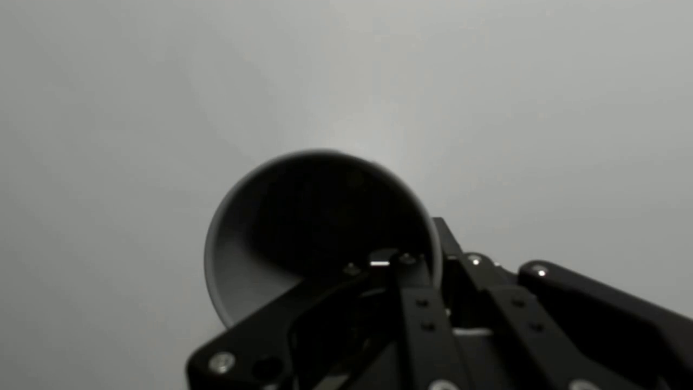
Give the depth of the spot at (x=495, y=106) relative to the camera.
0.252 m
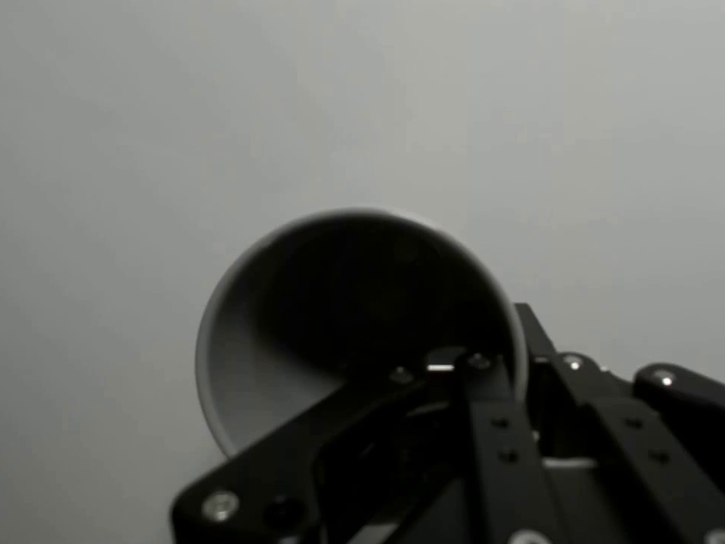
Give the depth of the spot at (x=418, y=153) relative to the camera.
0.302 m
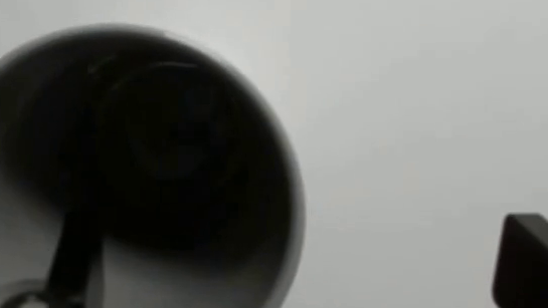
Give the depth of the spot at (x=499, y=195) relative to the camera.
0.293 m
